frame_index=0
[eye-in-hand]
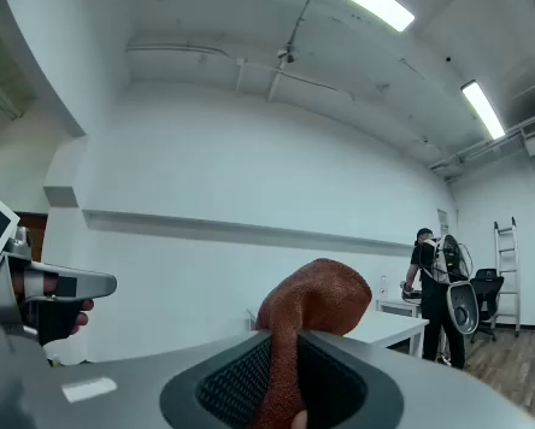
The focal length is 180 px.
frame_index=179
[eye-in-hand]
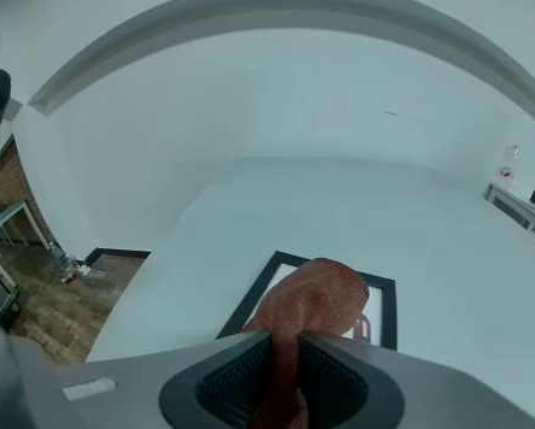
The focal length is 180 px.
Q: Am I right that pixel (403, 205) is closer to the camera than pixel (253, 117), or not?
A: Yes.
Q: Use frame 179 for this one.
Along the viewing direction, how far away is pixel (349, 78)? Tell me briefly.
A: Approximately 0.64 metres.
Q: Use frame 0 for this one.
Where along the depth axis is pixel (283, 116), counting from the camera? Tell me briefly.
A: Looks like 2.03 metres.
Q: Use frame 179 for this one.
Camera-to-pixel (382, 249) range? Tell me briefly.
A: Roughly 0.23 metres from the viewpoint.
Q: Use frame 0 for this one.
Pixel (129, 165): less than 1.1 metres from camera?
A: No.
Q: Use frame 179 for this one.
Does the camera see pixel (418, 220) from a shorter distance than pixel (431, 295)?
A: No.
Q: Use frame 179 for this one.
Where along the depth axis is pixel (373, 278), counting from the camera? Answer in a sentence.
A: That's 0.18 metres.
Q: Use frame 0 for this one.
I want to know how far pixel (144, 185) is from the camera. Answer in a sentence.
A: It's about 1.48 metres away.
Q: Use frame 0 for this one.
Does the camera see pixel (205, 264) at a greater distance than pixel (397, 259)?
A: No.
